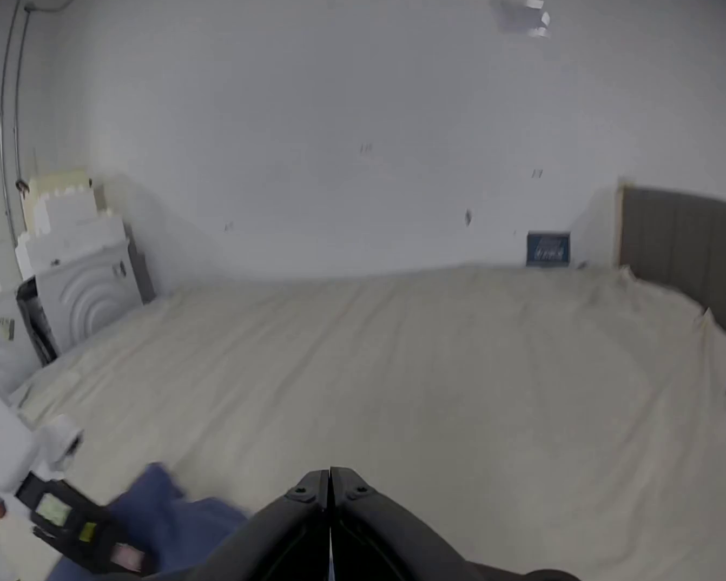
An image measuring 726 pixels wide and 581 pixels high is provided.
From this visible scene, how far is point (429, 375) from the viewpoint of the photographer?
0.458 metres

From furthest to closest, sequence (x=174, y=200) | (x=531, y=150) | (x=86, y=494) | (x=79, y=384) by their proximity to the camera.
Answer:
(x=174, y=200) → (x=531, y=150) → (x=79, y=384) → (x=86, y=494)

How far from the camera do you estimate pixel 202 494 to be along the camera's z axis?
0.264 meters

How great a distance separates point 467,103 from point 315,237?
770 millimetres

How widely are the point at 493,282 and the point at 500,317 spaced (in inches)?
10.29

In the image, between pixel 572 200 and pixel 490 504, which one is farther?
pixel 572 200

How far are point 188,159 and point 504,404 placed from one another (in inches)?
58.86

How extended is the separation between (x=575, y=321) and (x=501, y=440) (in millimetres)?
384

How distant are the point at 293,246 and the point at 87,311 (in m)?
0.988

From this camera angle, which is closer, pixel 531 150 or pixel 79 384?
pixel 79 384

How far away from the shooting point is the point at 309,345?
59.5 cm

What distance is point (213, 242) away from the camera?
1.304m

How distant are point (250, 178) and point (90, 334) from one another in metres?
0.994

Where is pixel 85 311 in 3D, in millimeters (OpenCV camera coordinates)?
(-1213, 38, 983)

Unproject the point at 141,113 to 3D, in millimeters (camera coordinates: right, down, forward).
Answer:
(-1087, -969, 1151)

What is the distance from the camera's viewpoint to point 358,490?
0.258ft

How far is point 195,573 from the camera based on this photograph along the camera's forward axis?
38mm

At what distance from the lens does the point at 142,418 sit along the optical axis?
39.9cm

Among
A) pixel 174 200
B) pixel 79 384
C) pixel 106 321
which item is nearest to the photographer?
pixel 79 384

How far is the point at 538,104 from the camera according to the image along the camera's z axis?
88.0 centimetres

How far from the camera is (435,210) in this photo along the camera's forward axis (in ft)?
3.569

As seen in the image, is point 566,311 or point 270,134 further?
point 270,134

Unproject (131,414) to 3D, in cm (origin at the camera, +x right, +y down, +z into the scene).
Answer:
(-41.2, 20.7, 41.1)
